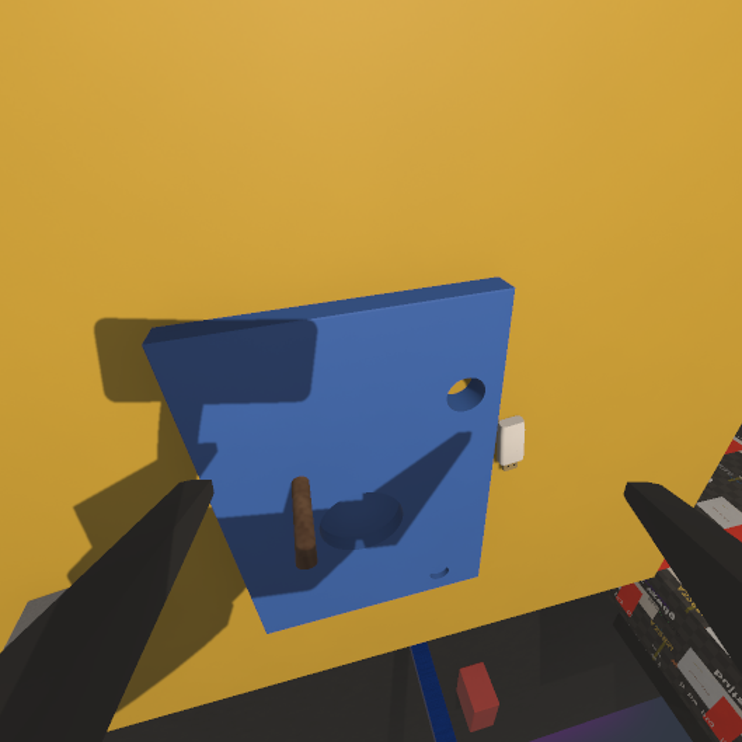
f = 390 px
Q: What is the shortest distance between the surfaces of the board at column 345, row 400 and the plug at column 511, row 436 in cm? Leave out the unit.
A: 0.7
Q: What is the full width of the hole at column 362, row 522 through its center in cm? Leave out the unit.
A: 4.1
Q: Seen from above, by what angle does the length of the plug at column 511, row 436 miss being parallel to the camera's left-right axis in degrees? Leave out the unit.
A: 80
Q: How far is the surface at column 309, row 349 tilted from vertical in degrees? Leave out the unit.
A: 90
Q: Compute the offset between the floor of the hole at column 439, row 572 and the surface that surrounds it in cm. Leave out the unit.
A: 0.3
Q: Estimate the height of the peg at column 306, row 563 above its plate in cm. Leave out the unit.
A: 3.7
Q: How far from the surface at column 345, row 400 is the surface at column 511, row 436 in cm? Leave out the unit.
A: 9.2
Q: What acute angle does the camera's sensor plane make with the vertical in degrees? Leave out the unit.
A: 56
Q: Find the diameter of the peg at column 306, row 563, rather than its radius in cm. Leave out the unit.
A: 0.8
